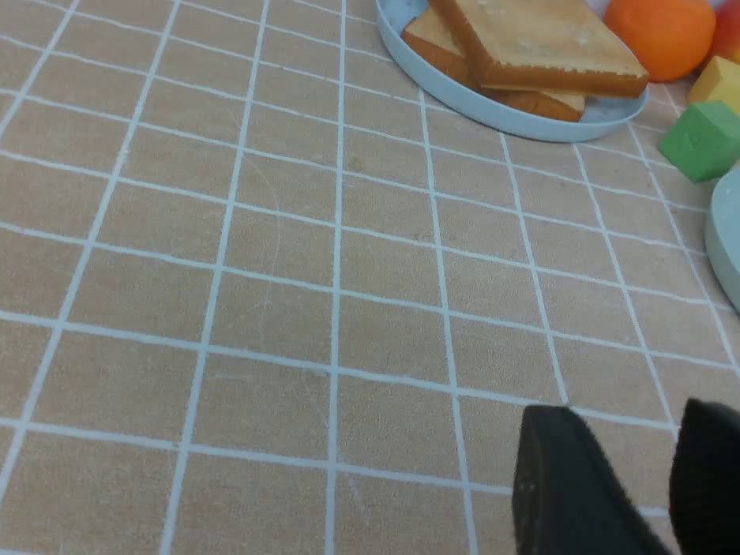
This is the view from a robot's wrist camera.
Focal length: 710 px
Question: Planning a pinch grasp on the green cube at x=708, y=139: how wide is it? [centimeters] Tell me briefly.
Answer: A gripper closing on the green cube at x=708, y=139 needs an opening of about 4.2 centimetres.

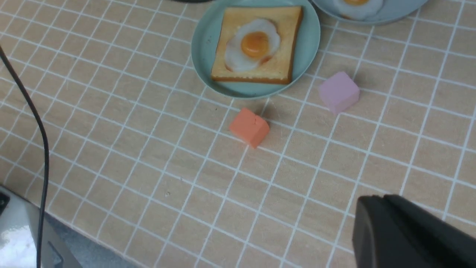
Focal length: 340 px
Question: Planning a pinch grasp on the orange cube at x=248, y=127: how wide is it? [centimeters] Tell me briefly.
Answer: A gripper closing on the orange cube at x=248, y=127 needs an opening of about 4.6 centimetres.

